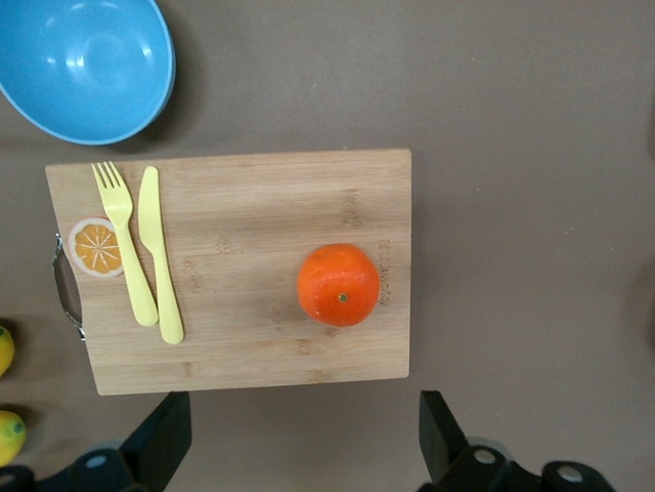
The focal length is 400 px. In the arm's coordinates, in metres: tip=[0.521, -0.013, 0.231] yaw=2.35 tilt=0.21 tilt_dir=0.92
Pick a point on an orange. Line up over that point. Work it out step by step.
Orange: pixel (338, 286)
Going straight down, the gripper lands at: (312, 255)
Error right in the picture ≈ 0.022 m
Error up in the picture ≈ -0.019 m
Picture right, in the arm's axes = (cos(yaw), sin(yaw)) = (cos(2.35), sin(2.35)) = (-0.703, 0.711)
Picture up, in the arm's axes = (-sin(yaw), cos(yaw)) = (-0.711, -0.703)
Move = error right × picture right + error up × picture up = 0.022 × (-0.703, 0.711) + (-0.019) × (-0.711, -0.703) = (-0.002, 0.029) m
New position = tip + move = (0.521, -0.013) + (-0.002, 0.029) = (0.519, 0.016) m
Length of the move = √((-0.002)² + 0.029²) = 0.029 m
Lined up already (within 0.02 m)? 0.029 ≥ 0.02, so no
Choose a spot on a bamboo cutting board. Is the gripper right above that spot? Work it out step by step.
Bamboo cutting board: pixel (247, 215)
Going straight down, the gripper lands at: (312, 255)
Error right in the picture ≈ -0.060 m
Error up in the picture ≈ 0.031 m
Picture right, in the arm's axes = (cos(yaw), sin(yaw)) = (cos(2.35), sin(2.35)) = (-0.703, 0.711)
Picture up, in the arm's axes = (-sin(yaw), cos(yaw)) = (-0.711, -0.703)
Move = error right × picture right + error up × picture up = -0.060 × (-0.703, 0.711) + 0.031 × (-0.711, -0.703) = (0.020, -0.064) m
New position = tip + move = (0.521, -0.013) + (0.020, -0.064) = (0.541, -0.077) m
Length of the move = √(0.020² + (-0.064)²) = 0.067 m
Lined up (within 0.02 m)? 0.067 ≥ 0.02, so no
